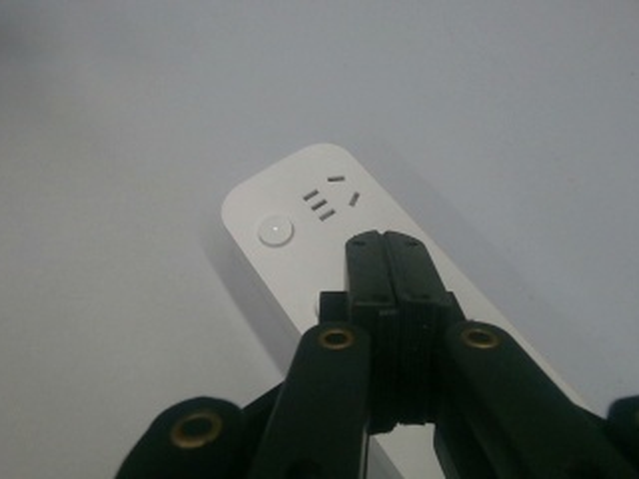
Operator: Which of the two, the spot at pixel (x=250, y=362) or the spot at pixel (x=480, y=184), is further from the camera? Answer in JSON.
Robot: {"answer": "spot at pixel (x=480, y=184)"}
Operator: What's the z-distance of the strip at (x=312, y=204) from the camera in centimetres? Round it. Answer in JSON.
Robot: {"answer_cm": 19}
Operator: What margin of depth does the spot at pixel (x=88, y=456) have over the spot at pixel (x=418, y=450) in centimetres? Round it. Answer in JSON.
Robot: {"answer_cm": 3}
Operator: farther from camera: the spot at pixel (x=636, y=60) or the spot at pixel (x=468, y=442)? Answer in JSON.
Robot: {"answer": "spot at pixel (x=636, y=60)"}
